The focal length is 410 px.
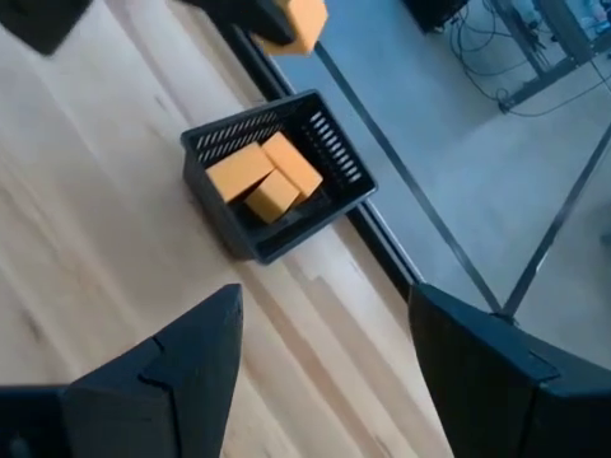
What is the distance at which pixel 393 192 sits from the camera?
6.378ft

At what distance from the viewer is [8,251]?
25.5 cm

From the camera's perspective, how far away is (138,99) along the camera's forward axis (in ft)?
1.131

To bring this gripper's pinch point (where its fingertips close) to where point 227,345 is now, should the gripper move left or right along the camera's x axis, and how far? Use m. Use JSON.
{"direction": "left", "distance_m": 0.024}

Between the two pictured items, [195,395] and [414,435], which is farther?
[414,435]

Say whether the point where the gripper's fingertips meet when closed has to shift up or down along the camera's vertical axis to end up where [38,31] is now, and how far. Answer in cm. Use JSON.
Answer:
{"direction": "up", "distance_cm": 9.6}

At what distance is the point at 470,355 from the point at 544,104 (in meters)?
3.978

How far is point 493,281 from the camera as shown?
2178 mm

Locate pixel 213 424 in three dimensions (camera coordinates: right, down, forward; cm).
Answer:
(-1.8, 3.8, 8.0)

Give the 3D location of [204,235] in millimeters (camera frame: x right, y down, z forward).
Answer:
(-82, 6, 335)

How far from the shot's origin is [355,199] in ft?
1.272

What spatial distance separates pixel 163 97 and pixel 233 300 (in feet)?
1.037

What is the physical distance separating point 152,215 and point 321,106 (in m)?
0.191

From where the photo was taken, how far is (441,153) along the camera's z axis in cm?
229.2

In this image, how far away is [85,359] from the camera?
25.9 centimetres

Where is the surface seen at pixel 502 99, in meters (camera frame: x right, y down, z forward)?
(1.383, -0.909, 2.944)

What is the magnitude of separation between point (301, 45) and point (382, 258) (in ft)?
0.842

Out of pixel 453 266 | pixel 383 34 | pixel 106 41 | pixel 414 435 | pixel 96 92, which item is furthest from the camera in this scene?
pixel 383 34

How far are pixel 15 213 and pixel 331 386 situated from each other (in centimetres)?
27.2

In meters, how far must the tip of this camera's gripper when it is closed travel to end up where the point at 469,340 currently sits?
0.041

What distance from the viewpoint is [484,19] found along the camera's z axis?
3.231m

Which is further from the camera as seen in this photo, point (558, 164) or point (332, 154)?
point (558, 164)

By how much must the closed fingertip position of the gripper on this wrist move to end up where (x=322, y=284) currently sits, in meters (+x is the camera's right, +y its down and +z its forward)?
(0.009, 0.032, 0.275)

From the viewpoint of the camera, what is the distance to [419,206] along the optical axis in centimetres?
202.1

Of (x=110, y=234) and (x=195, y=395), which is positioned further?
(x=110, y=234)

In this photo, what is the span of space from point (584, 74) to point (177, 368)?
4969mm

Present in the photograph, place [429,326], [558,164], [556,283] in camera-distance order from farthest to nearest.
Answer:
1. [558,164]
2. [556,283]
3. [429,326]
